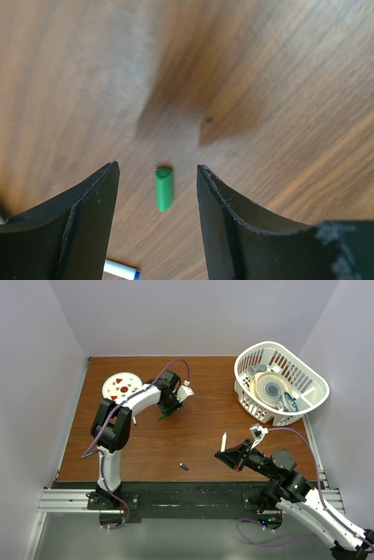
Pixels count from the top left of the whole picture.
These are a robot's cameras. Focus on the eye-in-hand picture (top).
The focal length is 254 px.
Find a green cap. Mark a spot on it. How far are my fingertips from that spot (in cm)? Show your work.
Where the fingertips would meet: at (156, 168), depth ≈ 14.8 cm
Green cap: at (164, 190), depth ≈ 17.5 cm
Ahead = object depth − fingertip depth = 17.5 − 14.8 = 2.7 cm
Right of the fingertips ≈ 0.4 cm
Down from the fingertips ≈ 2.0 cm
Total distance = √(ahead² + right² + down²) = √(2.7² + 0.4² + 2.0²) = 3.4 cm
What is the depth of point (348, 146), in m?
0.144
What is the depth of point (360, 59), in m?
0.121
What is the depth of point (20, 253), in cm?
5.0
